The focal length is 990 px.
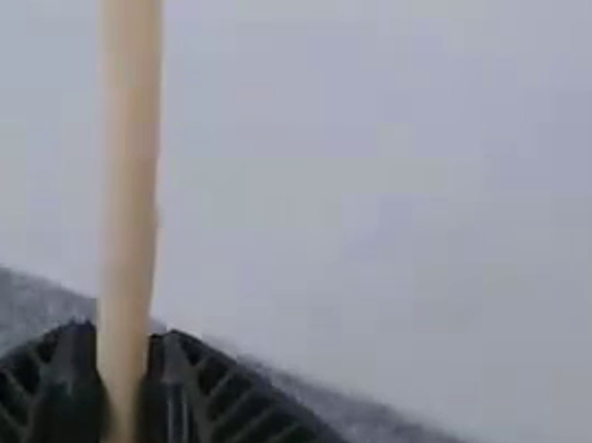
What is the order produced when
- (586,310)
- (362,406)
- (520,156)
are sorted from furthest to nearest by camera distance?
(362,406)
(586,310)
(520,156)

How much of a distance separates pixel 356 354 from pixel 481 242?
0.084 meters

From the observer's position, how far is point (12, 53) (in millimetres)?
378

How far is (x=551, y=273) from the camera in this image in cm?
39.6

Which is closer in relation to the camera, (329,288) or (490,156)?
(490,156)

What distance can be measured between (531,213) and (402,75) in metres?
0.075

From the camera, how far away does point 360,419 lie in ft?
1.429

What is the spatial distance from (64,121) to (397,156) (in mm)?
134

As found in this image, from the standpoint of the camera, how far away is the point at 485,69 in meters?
0.347

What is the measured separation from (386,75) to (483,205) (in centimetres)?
6.5

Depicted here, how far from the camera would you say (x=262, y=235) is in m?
0.412

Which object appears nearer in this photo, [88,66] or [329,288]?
[88,66]

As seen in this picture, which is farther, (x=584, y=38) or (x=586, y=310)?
(x=586, y=310)

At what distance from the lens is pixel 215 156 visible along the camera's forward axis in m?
0.391

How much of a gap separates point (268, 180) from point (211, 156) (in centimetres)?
2.5

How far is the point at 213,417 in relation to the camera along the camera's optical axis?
109 millimetres

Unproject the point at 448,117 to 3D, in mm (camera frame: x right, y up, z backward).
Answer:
(54, 38, -361)

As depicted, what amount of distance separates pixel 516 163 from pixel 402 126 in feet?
0.140

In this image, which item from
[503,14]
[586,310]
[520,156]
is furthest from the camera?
[586,310]

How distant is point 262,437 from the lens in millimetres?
106

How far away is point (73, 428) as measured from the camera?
4.55 inches

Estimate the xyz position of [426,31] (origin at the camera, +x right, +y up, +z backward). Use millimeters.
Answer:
(44, 65, -342)

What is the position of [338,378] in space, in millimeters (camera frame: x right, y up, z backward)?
(19, -70, -450)
